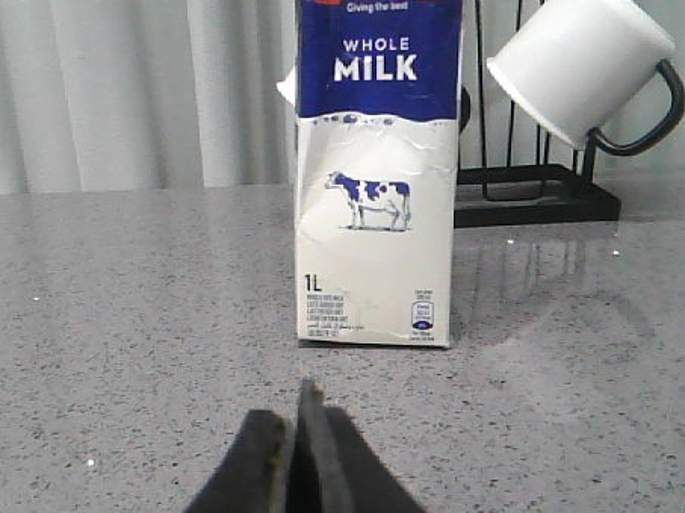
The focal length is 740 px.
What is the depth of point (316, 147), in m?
0.335
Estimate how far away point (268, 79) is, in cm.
68.6
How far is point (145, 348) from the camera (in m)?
0.383
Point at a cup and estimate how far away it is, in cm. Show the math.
Location: (590, 49)
Opposite edges: (535, 13), (664, 137)
Span in pixels = sqrt((664 - 535)**2 + (137 - 13)**2) = 179 px
Physical span ~ 11.7 cm
Distance = focal length * physical span / span in pixels = 740 * 11.7 / 179 = 48.4 cm
